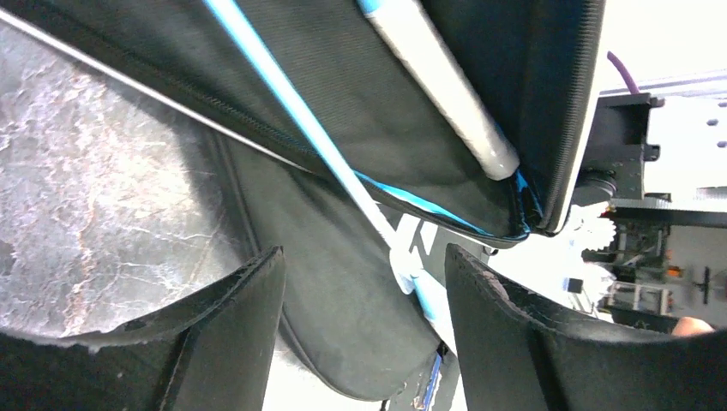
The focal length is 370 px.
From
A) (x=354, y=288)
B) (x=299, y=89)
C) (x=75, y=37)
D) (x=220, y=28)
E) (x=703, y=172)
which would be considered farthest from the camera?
(x=703, y=172)

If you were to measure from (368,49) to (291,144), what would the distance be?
71 mm

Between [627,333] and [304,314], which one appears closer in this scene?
[627,333]

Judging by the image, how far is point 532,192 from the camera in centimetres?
27.5

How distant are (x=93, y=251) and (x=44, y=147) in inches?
1.63

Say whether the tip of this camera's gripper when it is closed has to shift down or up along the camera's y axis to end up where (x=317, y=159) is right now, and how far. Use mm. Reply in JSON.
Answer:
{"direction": "up", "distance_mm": 42}

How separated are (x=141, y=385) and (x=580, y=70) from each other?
18.4 cm

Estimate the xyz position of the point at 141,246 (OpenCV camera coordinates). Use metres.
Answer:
(-0.097, 0.017, 0.156)

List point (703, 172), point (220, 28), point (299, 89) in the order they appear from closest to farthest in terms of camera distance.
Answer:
point (220, 28), point (299, 89), point (703, 172)

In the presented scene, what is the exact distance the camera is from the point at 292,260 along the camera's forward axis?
19.2cm

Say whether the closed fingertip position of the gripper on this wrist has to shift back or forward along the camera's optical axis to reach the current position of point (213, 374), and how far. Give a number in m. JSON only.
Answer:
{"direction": "back", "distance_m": 0.071}

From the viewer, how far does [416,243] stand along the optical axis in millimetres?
263

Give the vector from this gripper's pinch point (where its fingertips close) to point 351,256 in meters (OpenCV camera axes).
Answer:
(-0.008, 0.011, 0.070)

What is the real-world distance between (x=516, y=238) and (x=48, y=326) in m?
0.258

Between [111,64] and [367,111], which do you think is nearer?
[111,64]

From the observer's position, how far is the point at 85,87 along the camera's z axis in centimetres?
13.9

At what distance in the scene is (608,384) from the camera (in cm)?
5.2

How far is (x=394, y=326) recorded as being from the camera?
251 mm

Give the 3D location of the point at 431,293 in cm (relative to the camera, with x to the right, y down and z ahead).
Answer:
(4.2, 5.8, 25.0)

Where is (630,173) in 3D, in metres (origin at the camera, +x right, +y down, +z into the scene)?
(0.205, -0.026, 0.288)

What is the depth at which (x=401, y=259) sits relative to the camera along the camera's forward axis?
0.824 feet

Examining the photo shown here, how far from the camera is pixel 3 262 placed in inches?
4.92

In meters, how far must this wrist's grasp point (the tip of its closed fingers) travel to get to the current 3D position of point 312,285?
0.065

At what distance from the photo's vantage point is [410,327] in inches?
10.38

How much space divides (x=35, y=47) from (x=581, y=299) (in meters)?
0.883

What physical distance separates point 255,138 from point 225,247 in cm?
5.8

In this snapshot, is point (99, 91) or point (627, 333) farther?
point (99, 91)
